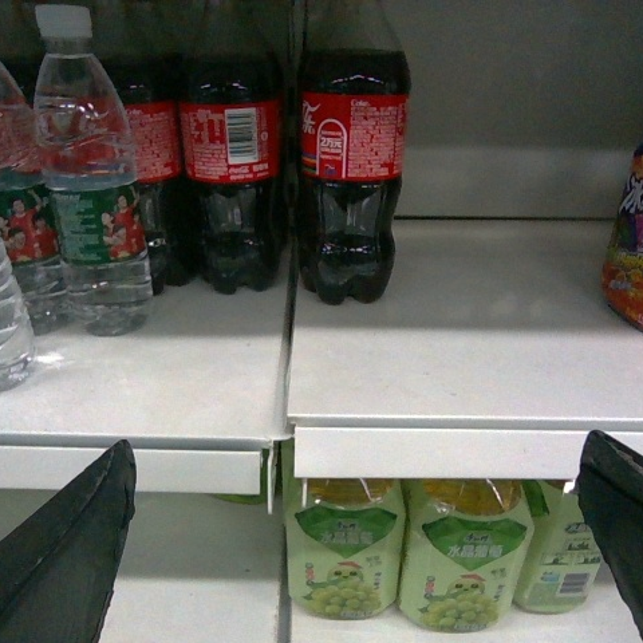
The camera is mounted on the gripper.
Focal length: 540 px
The distance from the fingertips to the dark cola bottle seen at x=355, y=77 is 0.33 m.
